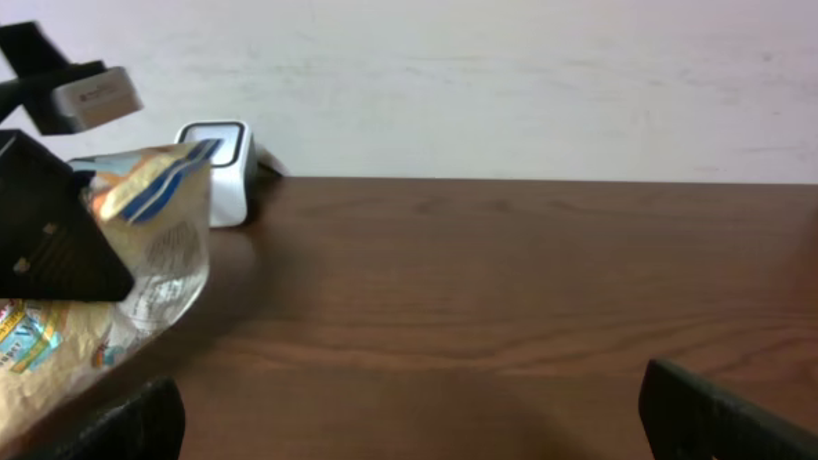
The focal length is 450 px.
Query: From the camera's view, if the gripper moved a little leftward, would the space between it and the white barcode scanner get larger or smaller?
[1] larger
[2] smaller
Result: 2
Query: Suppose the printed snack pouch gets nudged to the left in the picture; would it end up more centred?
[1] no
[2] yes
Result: 1
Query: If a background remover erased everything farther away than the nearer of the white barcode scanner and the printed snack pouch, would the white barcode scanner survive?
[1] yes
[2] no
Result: 2
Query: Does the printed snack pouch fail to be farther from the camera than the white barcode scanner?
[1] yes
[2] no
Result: 1
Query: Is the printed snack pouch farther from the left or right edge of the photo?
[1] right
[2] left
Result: 1
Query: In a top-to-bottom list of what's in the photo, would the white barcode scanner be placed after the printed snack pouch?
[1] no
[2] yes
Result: 1
